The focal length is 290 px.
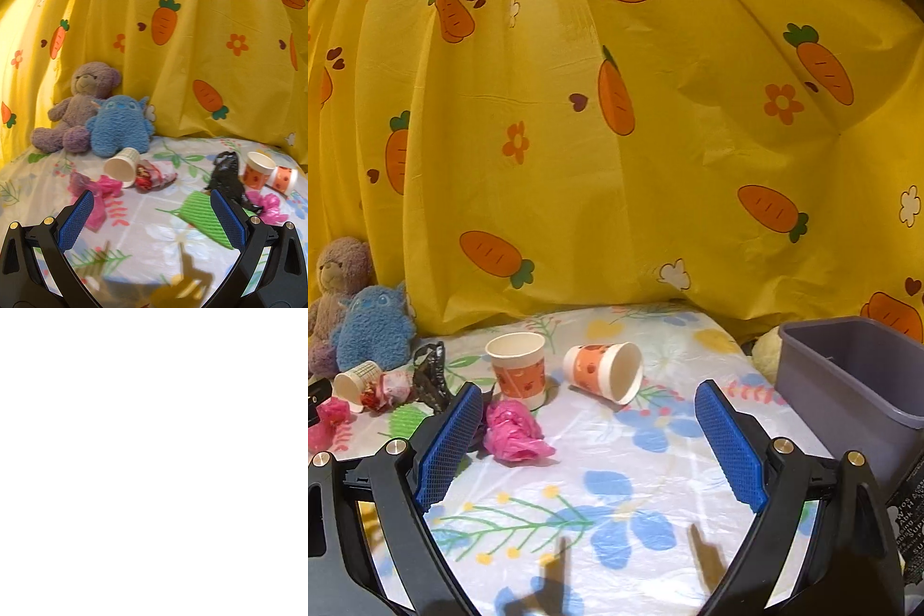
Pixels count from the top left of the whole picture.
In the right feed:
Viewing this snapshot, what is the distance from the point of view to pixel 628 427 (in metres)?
0.293

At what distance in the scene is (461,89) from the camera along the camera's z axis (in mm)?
390

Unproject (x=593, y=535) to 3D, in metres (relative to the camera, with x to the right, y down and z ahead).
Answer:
(-0.013, 0.174, 0.173)

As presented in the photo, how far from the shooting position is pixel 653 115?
0.429m

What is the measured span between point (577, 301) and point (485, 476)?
37.3cm

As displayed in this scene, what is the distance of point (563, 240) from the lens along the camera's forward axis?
0.486 metres

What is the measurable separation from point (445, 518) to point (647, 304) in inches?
18.29

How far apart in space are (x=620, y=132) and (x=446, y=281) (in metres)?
0.401

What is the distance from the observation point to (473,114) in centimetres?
42.0

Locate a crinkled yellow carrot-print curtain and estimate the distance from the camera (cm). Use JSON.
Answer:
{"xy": [636, 189], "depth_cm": 40.9}

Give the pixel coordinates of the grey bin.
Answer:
(864,379)

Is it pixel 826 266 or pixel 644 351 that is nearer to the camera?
pixel 644 351

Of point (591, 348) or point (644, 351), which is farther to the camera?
point (644, 351)

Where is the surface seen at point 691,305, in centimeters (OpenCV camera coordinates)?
(14.3, -0.3, 54.4)

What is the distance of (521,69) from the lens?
35.4cm

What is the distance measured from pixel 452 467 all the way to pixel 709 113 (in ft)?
1.990

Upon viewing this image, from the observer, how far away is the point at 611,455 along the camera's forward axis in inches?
10.11

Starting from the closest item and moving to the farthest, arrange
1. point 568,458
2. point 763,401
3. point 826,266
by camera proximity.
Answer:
point 568,458
point 763,401
point 826,266

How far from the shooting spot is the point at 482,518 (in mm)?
179
